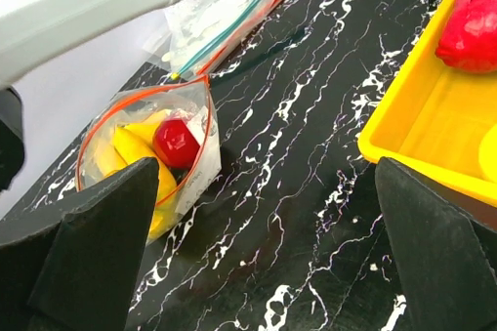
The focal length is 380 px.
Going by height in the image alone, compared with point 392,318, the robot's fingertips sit higher.
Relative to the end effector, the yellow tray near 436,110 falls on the right.
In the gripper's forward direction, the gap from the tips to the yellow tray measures 18.7 centimetres.
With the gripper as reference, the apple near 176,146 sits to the left.
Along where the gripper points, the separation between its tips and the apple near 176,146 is 20.1 centimetres.
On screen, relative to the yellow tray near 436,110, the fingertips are lower.
